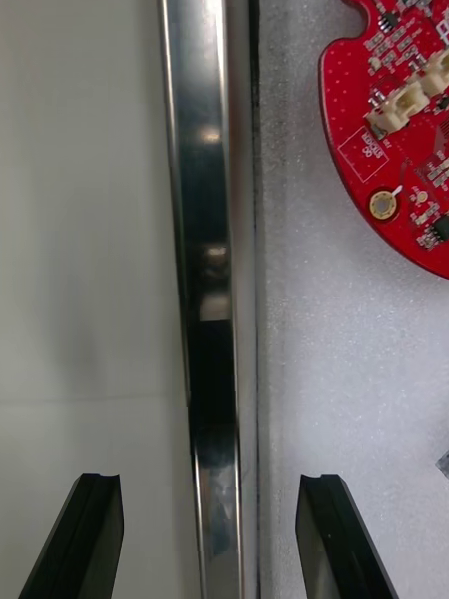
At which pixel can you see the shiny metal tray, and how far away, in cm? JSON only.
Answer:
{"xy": [203, 226], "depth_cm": 7.8}

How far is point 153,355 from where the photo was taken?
0.381 feet

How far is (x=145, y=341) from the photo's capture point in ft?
0.376

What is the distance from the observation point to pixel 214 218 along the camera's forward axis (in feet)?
0.254

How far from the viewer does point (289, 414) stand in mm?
120

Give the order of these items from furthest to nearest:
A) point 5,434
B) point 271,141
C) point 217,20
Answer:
point 5,434, point 271,141, point 217,20

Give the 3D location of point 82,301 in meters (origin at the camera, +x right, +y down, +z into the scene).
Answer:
(-0.040, 0.001, 0.110)

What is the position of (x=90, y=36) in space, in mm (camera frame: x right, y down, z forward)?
(-31, -61, 89)

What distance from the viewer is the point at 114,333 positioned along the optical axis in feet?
0.373

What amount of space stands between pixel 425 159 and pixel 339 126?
20mm

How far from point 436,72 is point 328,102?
0.022m

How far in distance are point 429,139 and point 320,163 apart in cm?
2.4

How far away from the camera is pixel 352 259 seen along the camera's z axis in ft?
0.344

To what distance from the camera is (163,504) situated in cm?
13.5

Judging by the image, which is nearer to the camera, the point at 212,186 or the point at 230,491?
the point at 212,186

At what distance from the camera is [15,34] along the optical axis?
3.48 inches

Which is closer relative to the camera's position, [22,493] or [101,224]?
[101,224]
